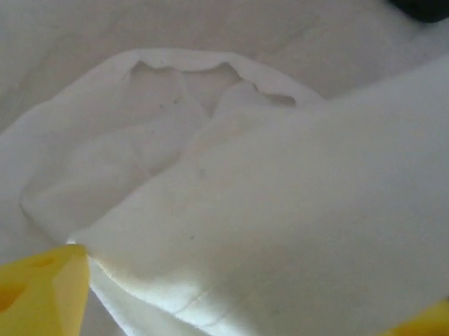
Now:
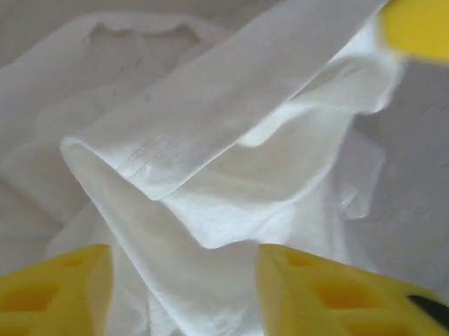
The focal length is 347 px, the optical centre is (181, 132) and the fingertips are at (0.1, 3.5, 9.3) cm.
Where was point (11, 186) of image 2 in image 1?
[41, 225]
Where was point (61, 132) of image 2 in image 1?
[94, 171]
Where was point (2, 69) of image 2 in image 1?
[42, 104]
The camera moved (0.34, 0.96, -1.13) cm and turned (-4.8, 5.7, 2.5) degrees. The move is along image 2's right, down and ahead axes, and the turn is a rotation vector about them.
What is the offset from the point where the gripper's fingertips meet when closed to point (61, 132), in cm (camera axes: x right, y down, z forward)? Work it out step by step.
In image 1: (94, 171)
Lens distortion: small
With the camera's turn undone = (94, 171) rotated by (4.8, -5.7, -2.5) degrees = (58, 147)
Disparity in y = 147 - 132 = 15 px
Pixels from centre = 147 - 132 = 15 px
Depth = (focal length * move down - pixels from centre * move ahead) / disparity = (347 * 0.96 - 15 * (-1.13)) / 15 = (333.12 - (-16.95)) / 15 = 350.07 / 15 = 23.3 cm
Right of the camera = (x - centre x) * depth / focal length = (61 - 181) * 23.3 / 347 = -8.1 cm
Down from the camera = (y - centre y) * depth / focal length = (132 - 132) * 23.3 / 347 = 0.0 cm
From the fingertips = (right, down, depth) - fingertips = (-8.1, 0.0, 23.3) - (0.1, 3.5, 9.3) = (-8.2, -3.5, 14.0) cm
Would closing now pinch that exact spot? no
